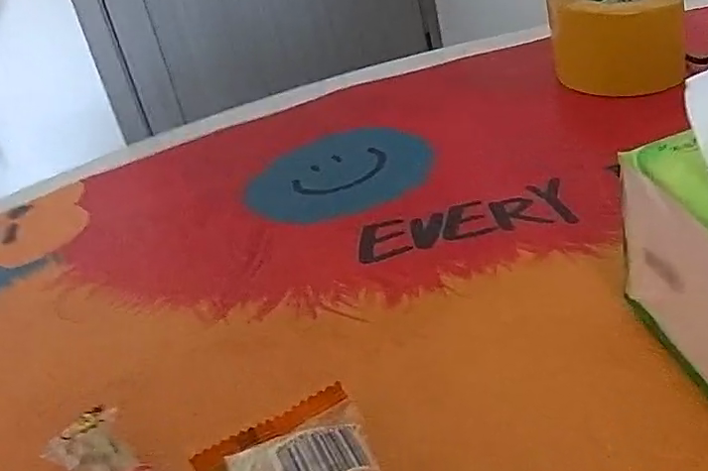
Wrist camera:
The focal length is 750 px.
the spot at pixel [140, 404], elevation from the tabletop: 0 in.
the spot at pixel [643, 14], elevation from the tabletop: 2 in.
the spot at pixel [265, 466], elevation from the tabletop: 1 in.
